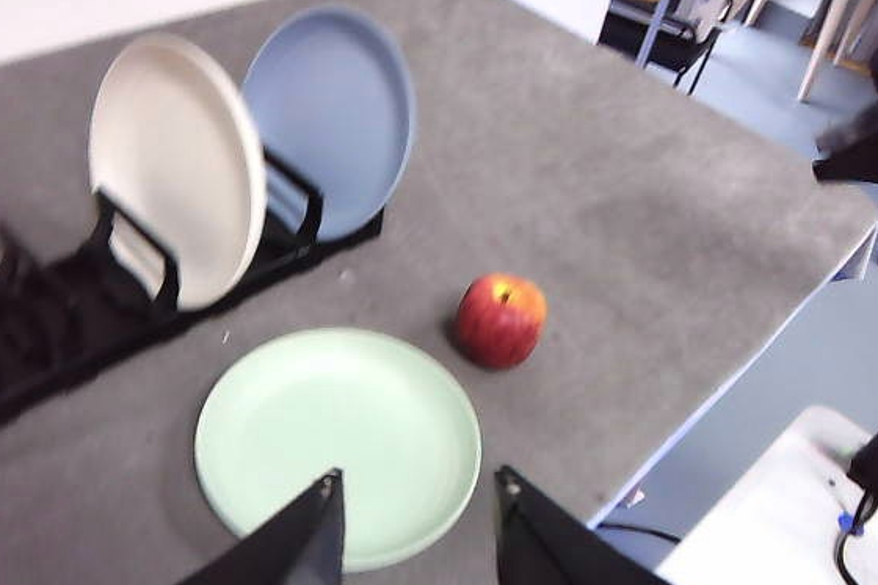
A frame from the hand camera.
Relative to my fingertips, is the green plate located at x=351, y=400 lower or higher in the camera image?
higher
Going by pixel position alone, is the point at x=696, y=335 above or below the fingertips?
above
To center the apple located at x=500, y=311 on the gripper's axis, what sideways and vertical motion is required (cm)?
right: 6.2 cm and down: 9.6 cm
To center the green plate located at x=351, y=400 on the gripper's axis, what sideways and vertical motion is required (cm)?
left: 5.3 cm and down: 15.7 cm
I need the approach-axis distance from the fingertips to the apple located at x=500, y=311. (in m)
0.414 m
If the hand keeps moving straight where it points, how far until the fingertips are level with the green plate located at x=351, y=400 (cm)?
38.1 cm
